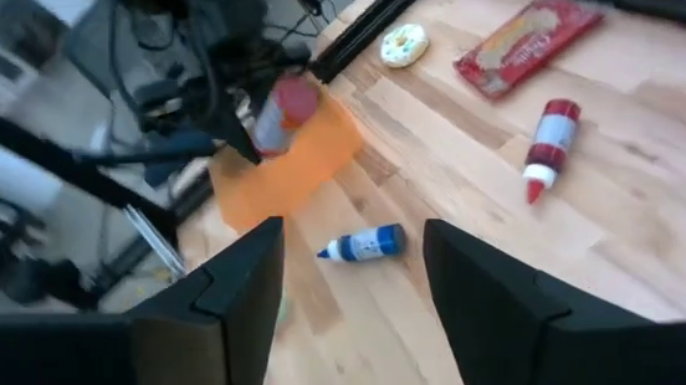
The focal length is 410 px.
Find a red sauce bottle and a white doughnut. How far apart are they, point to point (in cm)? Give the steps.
Red sauce bottle: pixel (556, 131), depth: about 41.4 cm
White doughnut: pixel (407, 41), depth: about 66.6 cm
Difference in the image plane: about 19.6 cm
Depth difference = 66.6 - 41.4 = 25.2 cm
Straight-line distance = sqrt(difference in the image plane^2 + depth difference^2) = sqrt(19.6^2 + 25.2^2) = 31.9 cm
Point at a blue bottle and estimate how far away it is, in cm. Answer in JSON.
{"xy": [379, 242], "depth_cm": 47.4}
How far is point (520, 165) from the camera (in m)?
0.454
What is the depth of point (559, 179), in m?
0.420
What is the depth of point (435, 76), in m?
0.614
